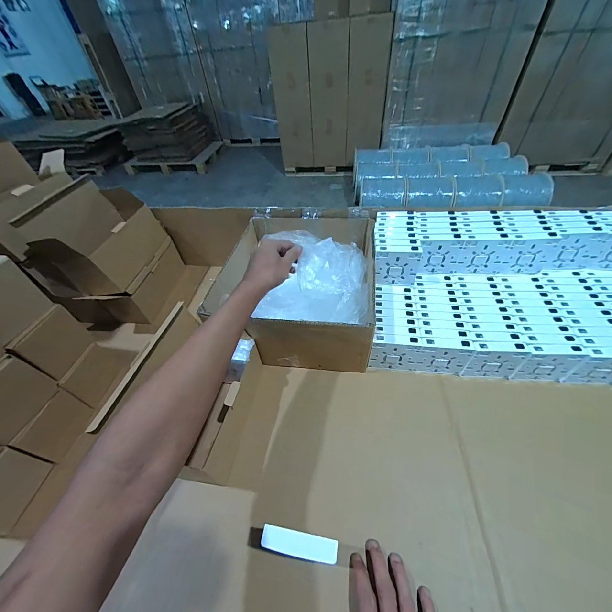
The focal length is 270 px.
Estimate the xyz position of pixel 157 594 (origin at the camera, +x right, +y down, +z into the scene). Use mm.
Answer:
(-185, 358, 333)

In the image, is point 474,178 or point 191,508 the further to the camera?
point 474,178

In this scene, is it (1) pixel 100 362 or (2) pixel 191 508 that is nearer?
(2) pixel 191 508

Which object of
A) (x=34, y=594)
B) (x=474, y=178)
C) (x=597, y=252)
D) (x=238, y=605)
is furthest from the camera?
(x=474, y=178)

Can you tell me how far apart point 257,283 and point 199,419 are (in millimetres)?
188

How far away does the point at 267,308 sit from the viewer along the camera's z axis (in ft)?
1.782

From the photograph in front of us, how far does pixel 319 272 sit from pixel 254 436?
301mm

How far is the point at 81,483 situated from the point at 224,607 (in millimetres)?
272

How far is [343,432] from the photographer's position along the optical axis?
0.462m

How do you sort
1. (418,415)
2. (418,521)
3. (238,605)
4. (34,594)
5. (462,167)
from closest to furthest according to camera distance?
(34,594), (238,605), (418,521), (418,415), (462,167)

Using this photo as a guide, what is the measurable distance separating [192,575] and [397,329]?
46.3 centimetres

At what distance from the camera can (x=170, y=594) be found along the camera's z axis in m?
0.334

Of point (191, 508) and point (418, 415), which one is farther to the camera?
point (418, 415)

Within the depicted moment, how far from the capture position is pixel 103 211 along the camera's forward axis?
2.033ft

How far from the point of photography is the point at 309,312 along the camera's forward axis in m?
0.547

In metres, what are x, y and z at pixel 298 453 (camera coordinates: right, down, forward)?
(-0.013, 0.239, 0.436)

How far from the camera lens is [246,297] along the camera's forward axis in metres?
0.364

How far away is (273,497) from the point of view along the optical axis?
0.398 m

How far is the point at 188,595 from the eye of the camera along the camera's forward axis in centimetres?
33.4

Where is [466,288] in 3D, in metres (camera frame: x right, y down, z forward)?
(0.330, -0.036, 0.551)

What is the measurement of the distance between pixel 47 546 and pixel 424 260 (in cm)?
62.6

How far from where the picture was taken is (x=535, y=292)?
53.1 centimetres

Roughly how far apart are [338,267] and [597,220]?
524mm
